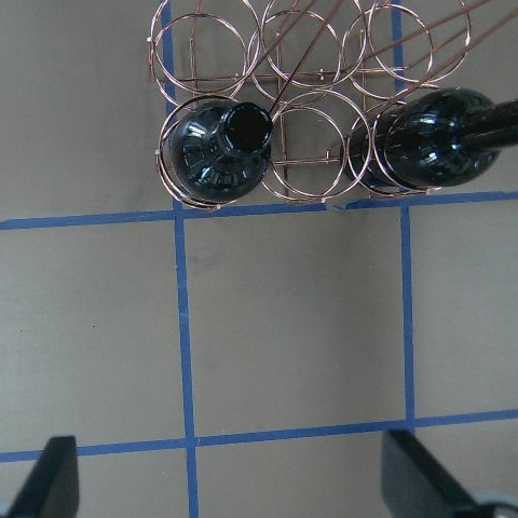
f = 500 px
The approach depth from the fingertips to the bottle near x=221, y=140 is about 0.11 metres.
